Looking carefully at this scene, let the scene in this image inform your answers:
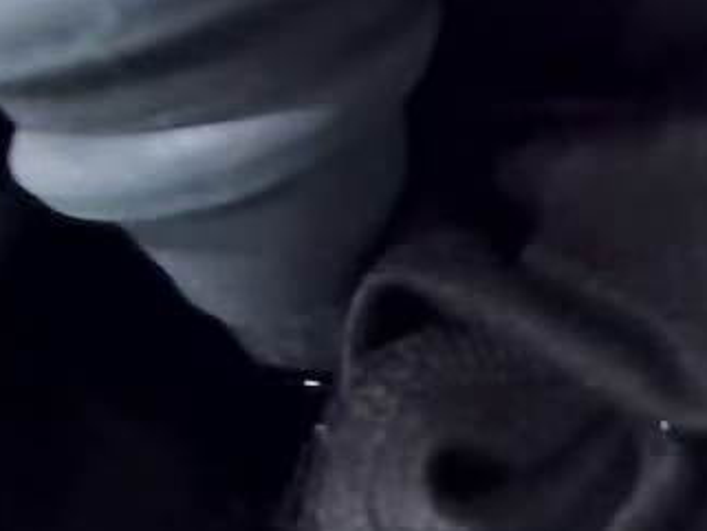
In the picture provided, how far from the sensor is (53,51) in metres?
0.051

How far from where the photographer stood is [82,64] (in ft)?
0.176

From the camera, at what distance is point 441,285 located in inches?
2.47

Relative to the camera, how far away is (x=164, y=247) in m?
0.068

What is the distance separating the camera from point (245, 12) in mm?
56

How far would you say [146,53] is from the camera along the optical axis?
0.056 metres

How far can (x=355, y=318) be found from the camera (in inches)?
2.54

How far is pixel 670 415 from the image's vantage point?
6.3cm
